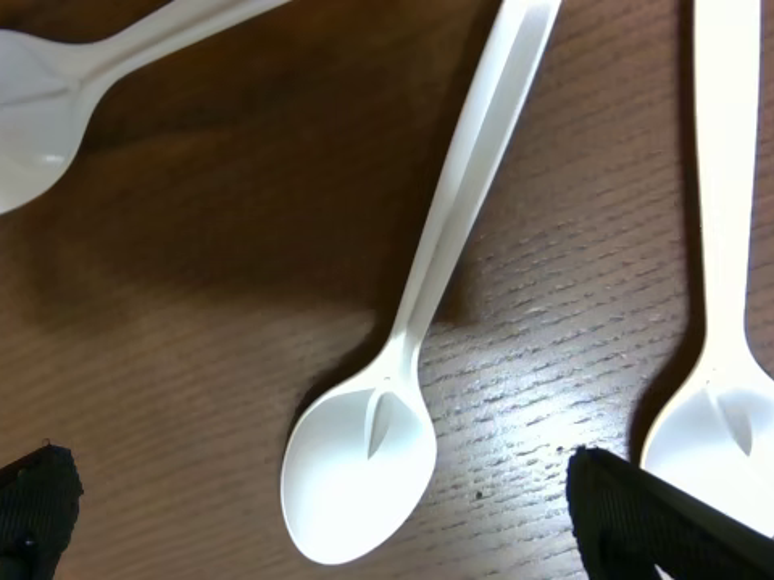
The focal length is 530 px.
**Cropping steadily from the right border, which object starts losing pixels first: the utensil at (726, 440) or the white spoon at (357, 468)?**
The utensil.

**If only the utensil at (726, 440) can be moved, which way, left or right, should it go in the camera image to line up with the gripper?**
Left.

